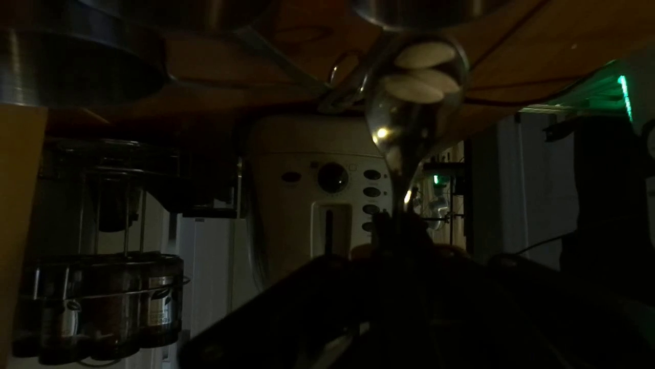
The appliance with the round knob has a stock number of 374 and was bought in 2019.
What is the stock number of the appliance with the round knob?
374
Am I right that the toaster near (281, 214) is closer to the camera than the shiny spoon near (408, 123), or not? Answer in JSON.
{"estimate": false}
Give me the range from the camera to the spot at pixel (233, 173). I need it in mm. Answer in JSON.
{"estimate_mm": 597}
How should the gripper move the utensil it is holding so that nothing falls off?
Keep it level and move it slowly so the pale pieces resting in it don't slide out.
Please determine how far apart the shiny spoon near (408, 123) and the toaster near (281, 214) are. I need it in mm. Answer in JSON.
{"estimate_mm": 205}
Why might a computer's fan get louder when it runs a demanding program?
The processor gets hotter under heavy work, so the fan spins faster to cool it.
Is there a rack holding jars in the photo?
Yes, there is a rack with dark jars in it.
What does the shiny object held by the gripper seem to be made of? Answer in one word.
Metal
